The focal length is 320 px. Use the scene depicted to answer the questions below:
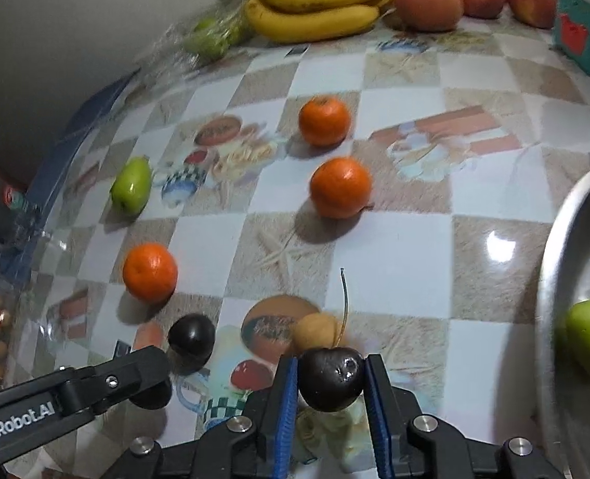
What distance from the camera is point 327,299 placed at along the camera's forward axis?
0.558 feet

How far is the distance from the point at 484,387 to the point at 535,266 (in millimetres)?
71

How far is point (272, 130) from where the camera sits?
0.255 metres

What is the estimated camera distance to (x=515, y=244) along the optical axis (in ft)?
0.476

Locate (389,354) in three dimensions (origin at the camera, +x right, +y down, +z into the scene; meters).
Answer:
(0.046, 0.056, 0.145)

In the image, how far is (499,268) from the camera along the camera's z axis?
14.3cm

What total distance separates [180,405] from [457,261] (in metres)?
0.184

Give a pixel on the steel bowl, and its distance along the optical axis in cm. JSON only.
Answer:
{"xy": [552, 289], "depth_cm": 10.0}

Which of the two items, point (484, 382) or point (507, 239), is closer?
point (484, 382)

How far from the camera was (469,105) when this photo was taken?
0.199 m

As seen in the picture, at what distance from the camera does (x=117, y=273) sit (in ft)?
0.816

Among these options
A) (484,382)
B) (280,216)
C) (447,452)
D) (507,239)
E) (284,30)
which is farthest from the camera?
(284,30)

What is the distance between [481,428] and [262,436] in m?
0.109

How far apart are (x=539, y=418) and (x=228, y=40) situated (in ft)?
1.556

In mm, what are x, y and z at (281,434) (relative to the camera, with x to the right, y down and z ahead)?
(-5, 51, 73)

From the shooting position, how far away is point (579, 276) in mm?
118

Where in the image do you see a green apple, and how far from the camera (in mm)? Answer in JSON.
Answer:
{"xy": [132, 184], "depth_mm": 254}

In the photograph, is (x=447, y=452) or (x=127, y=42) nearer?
(x=447, y=452)

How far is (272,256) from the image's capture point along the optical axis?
0.644ft
